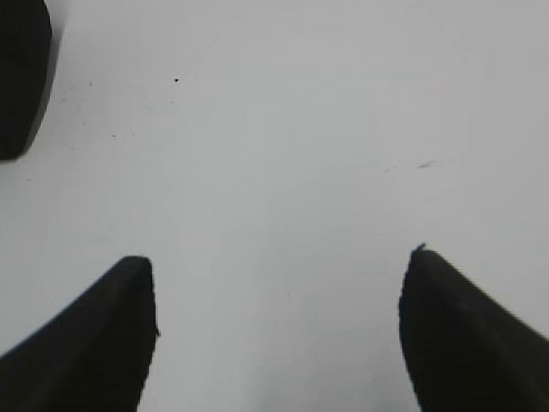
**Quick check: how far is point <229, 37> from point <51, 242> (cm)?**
Approximately 22.5 centimeters

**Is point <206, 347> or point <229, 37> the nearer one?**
Point <206, 347>

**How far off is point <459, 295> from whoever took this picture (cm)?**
Approximately 9.6 centimeters

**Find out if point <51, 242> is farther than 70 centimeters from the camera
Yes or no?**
No

